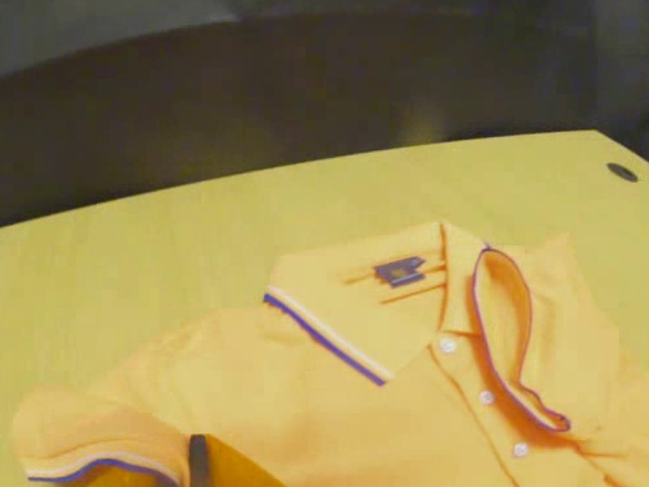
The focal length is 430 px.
What's the depth of the spot at pixel (368, 247) in this frame? -> ~34.2 cm
What's the depth of the spot at pixel (28, 84) in this frame? -> ~33.2 cm
What's the depth of the spot at pixel (201, 285) in this frame? -> ~31.2 cm
What's the depth of the spot at pixel (354, 379) in this frame? -> ~23.6 cm
What's the depth of the spot at pixel (474, 319) in this frame? -> ~27.0 cm
What's the depth of the spot at pixel (122, 267) in this frame? -> ~32.6 cm
Along the viewing direction, how far away is the spot at pixel (448, 417)? -> ~21.5 cm
